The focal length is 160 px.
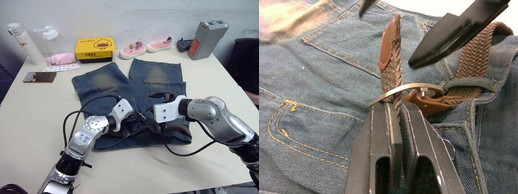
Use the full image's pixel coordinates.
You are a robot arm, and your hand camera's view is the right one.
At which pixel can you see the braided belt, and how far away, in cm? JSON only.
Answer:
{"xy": [390, 69], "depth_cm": 10.3}

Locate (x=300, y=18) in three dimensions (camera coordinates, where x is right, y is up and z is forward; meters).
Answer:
(-0.146, 0.132, 0.267)

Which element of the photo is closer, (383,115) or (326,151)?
(383,115)

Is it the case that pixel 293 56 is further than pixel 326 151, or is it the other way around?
pixel 293 56

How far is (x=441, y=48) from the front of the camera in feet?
0.39

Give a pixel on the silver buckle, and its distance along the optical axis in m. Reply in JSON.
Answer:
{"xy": [408, 87], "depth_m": 0.091}

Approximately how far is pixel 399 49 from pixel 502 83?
0.10m

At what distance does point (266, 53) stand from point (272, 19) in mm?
106

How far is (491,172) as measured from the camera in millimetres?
116

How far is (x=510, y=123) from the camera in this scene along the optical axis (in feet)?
0.46

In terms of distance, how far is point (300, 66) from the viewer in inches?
7.87

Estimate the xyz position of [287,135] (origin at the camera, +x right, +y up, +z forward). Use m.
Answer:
(-0.088, -0.034, 0.141)

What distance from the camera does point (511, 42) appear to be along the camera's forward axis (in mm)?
167

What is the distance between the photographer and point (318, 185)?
0.383ft

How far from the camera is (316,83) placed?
0.18 m

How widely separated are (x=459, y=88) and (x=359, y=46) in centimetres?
14.7

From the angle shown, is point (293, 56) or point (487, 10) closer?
point (487, 10)

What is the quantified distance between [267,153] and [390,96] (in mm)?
119

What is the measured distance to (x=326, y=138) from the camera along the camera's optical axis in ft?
0.45
